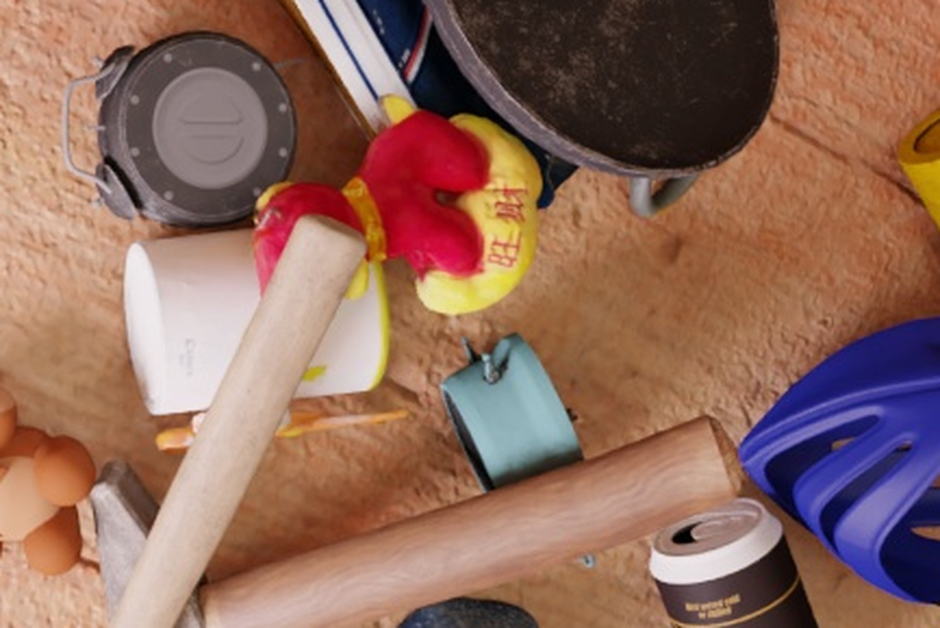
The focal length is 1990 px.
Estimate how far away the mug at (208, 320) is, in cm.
92.4
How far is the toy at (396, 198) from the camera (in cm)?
87.7
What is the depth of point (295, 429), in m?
0.934
